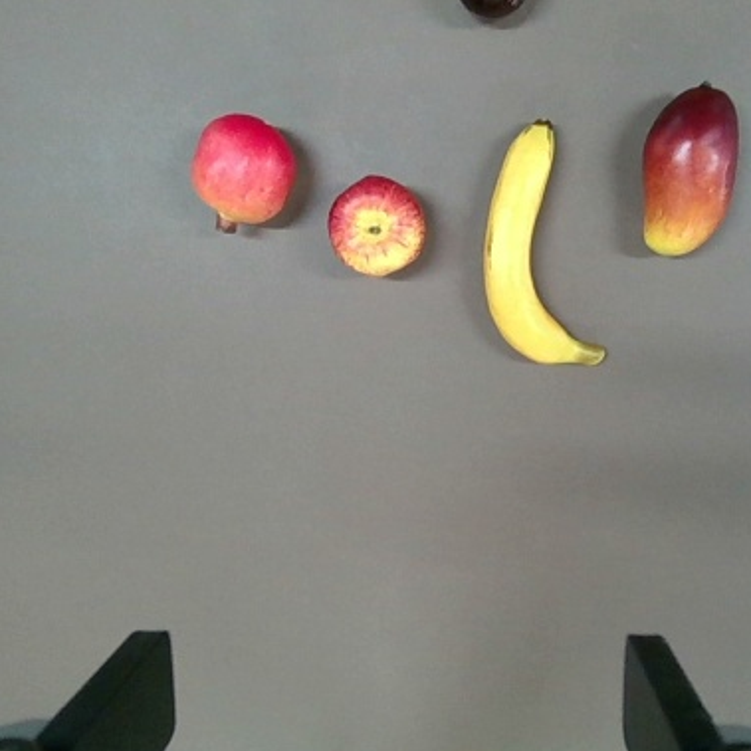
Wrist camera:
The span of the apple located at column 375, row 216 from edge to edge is 6.8 cm.
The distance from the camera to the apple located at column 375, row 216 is 55.7 cm.
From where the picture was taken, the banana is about 59.7 cm away.
